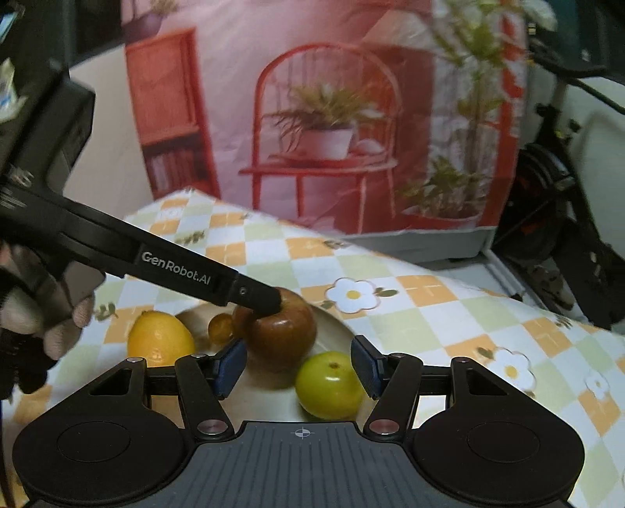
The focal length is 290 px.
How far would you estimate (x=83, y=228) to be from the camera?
0.087 metres

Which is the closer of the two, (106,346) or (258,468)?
(258,468)

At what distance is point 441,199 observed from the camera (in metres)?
0.881

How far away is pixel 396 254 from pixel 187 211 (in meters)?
0.759

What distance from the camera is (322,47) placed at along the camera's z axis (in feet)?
1.898

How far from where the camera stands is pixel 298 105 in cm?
67.4

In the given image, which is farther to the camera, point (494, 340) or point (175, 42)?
point (175, 42)

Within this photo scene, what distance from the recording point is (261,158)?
2.477 feet

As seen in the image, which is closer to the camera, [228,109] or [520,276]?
[228,109]

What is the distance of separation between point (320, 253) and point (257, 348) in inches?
7.73

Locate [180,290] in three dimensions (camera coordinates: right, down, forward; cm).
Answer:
(-5.2, 0.7, 12.0)

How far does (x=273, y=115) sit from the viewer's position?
0.684m

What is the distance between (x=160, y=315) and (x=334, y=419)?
5.73 inches

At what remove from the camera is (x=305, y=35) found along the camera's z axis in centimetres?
55.3

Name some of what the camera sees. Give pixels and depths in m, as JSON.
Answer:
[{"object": "yellow lemon", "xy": [160, 342], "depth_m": 0.186}, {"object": "small orange fruit", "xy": [221, 327], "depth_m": 0.234}, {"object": "pale round plate", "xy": [340, 332], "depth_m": 0.227}, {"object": "green fruit", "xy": [330, 385], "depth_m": 0.171}]

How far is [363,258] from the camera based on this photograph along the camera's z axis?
354 millimetres

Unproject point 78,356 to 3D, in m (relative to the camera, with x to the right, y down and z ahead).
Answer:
(-0.235, 0.088, 0.235)

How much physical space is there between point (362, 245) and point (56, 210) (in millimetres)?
938
